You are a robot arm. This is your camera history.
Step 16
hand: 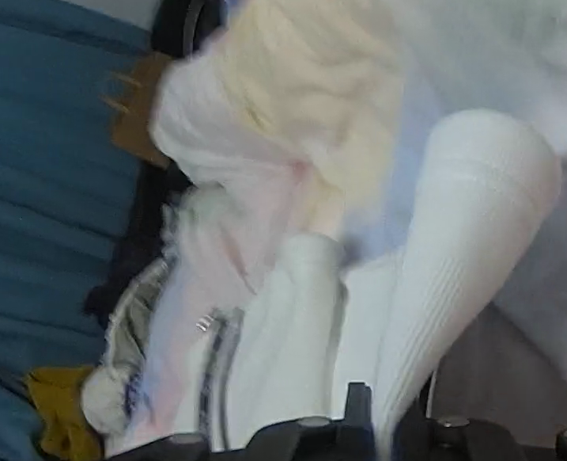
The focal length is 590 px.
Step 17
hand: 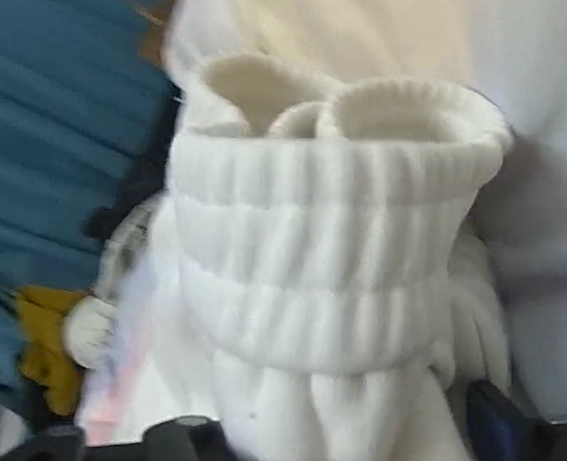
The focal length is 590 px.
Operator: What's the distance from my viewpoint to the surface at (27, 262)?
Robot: about 160 cm
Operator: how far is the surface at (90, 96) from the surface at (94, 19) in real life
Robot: about 26 cm
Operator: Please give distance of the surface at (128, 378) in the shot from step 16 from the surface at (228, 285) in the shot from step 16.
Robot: about 77 cm
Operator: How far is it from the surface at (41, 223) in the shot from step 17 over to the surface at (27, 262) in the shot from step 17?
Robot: about 12 cm
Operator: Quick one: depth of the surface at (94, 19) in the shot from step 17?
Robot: about 171 cm
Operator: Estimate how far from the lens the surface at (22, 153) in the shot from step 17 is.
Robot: about 161 cm
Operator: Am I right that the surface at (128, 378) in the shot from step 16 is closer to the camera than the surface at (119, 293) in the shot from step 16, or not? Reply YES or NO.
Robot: YES
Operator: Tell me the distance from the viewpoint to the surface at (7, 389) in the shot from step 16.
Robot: about 157 cm
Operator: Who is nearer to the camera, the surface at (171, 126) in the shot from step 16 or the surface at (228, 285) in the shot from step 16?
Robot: the surface at (228, 285) in the shot from step 16
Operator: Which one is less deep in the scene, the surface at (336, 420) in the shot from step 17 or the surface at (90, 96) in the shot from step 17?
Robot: the surface at (336, 420) in the shot from step 17
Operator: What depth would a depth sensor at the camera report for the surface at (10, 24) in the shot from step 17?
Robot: about 160 cm
